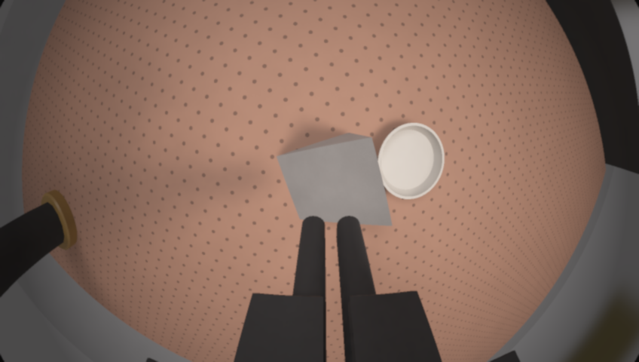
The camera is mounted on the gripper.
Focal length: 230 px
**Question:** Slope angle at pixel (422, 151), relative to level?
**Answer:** 0°

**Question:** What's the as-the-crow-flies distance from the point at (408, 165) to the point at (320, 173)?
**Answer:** 8.8 cm

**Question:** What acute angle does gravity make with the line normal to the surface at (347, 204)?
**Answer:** 44°

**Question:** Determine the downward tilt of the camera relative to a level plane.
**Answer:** 75°

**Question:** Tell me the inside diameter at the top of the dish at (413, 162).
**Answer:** 6.5 cm

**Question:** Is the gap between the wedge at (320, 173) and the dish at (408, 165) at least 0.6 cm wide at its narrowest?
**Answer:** Yep

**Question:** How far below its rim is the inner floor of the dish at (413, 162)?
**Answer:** 0.9 cm

